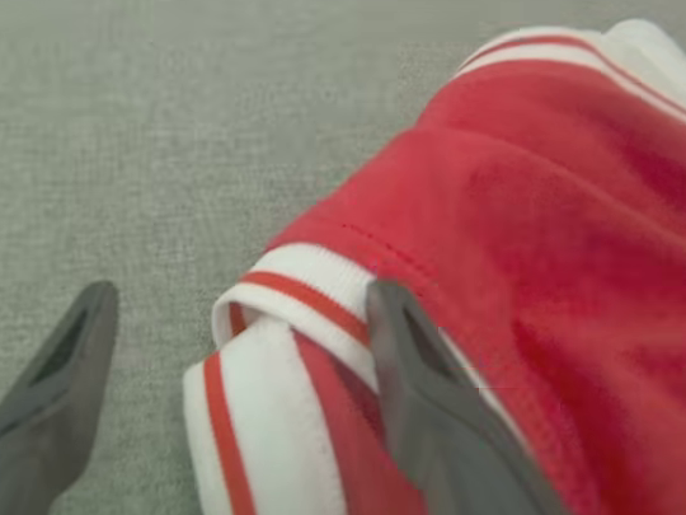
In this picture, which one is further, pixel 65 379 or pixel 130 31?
pixel 130 31

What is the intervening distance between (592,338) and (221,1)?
7.52 inches

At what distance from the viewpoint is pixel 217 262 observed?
0.153 metres

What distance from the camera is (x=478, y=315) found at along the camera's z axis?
0.120 meters

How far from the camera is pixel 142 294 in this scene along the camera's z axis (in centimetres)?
14.3

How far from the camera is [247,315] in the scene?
0.404 ft

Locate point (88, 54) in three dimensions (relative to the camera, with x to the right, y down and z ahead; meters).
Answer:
(-0.088, -0.071, 0.206)

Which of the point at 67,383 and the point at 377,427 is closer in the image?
the point at 67,383

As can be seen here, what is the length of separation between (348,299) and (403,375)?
0.084 ft

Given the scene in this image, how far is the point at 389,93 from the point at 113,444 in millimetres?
143

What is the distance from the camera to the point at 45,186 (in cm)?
16.1

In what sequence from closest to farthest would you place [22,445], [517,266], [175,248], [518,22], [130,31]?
[22,445] < [517,266] < [175,248] < [130,31] < [518,22]

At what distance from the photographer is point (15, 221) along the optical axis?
15.1cm

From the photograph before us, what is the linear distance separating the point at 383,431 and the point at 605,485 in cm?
4.2

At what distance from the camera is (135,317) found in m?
0.139

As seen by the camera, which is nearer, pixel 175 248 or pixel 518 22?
pixel 175 248

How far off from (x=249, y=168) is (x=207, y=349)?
0.200ft

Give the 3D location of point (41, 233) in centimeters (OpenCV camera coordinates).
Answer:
(-7.7, -0.6, 15.0)

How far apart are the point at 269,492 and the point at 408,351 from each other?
3.4cm

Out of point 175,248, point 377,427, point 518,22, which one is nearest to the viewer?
point 377,427

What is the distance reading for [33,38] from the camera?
21.0cm

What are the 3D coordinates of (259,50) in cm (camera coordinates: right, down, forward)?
(-3.0, -7.3, 22.1)

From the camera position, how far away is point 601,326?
132 millimetres
